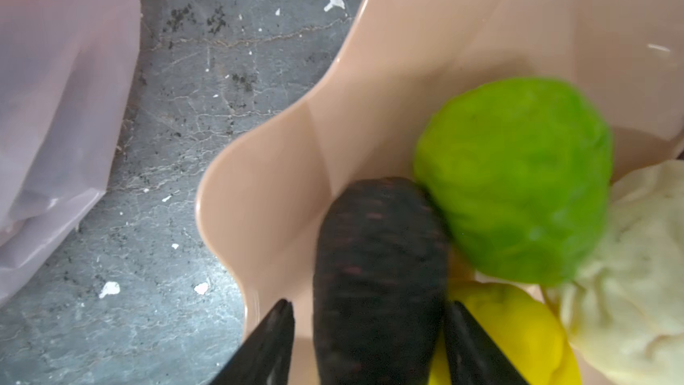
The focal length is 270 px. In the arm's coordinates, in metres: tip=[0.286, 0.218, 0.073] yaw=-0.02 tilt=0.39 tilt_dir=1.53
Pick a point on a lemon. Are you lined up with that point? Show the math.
Lemon: pixel (510, 329)
Going straight down, the gripper lands at: (366, 239)
Offset right in the picture ~ 0.052 m
Offset up in the picture ~ -0.008 m
Picture right, in the arm's axes = (cos(yaw), sin(yaw)) = (cos(-0.02), sin(-0.02)) = (1.000, -0.020)
Picture up, in the arm's axes = (-sin(yaw), cos(yaw)) = (0.020, 1.000)
Move = offset right * picture right + offset up * picture up = 0.052 * (1.000, -0.020) + (-0.008) * (0.020, 1.000) = (0.052, -0.009) m
Target = tip + move = (0.286, 0.218) + (0.052, -0.009) = (0.338, 0.209) m
Length of the move = sqrt(0.052**2 + (-0.009)**2) = 0.053 m
Lined up (within 0.02 m)? 0.053 >= 0.02, so no
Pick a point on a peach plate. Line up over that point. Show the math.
Peach plate: pixel (418, 21)
Going straight down, the gripper lands at: (366, 239)
Offset right in the picture ~ 0.018 m
Offset up in the picture ~ 0.095 m
Picture right, in the arm's axes = (cos(yaw), sin(yaw)) = (cos(-0.02), sin(-0.02)) = (1.000, -0.020)
Picture up, in the arm's axes = (-sin(yaw), cos(yaw)) = (0.020, 1.000)
Move = offset right * picture right + offset up * picture up = 0.018 * (1.000, -0.020) + 0.095 * (0.020, 1.000) = (0.020, 0.095) m
Target = tip + move = (0.286, 0.218) + (0.020, 0.095) = (0.306, 0.313) m
Length of the move = sqrt(0.020**2 + 0.095**2) = 0.097 m
Lined up before moving (within 0.02 m)? 0.097 >= 0.02, so no
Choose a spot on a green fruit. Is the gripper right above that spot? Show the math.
Green fruit: pixel (514, 184)
Going straight down, the gripper lands at: (366, 239)
Offset right in the picture ~ 0.050 m
Offset up in the picture ~ 0.042 m
Picture right, in the arm's axes = (cos(yaw), sin(yaw)) = (cos(-0.02), sin(-0.02)) = (1.000, -0.020)
Picture up, in the arm's axes = (-sin(yaw), cos(yaw)) = (0.020, 1.000)
Move = offset right * picture right + offset up * picture up = 0.050 * (1.000, -0.020) + 0.042 * (0.020, 1.000) = (0.051, 0.041) m
Target = tip + move = (0.286, 0.218) + (0.051, 0.041) = (0.337, 0.259) m
Length of the move = sqrt(0.051**2 + 0.041**2) = 0.065 m
Lined up (within 0.02 m)? 0.065 >= 0.02, so no
